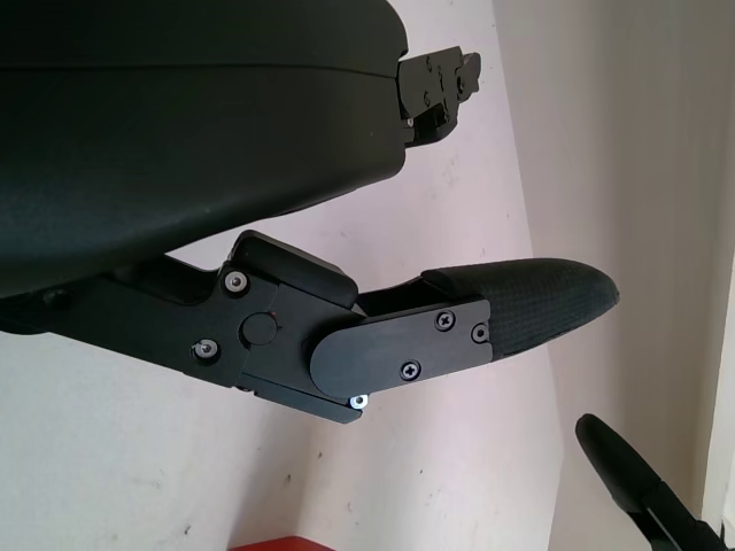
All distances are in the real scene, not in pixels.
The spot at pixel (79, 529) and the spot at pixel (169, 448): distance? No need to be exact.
Roughly 4 centimeters.

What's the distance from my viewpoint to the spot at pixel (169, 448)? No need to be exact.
Roughly 17 centimeters.

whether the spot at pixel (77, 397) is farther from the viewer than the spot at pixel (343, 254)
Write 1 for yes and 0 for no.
0

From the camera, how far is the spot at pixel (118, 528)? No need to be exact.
Roughly 15 centimeters.

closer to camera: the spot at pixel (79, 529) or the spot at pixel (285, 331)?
The spot at pixel (285, 331).

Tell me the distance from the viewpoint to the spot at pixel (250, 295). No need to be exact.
Roughly 8 centimeters.

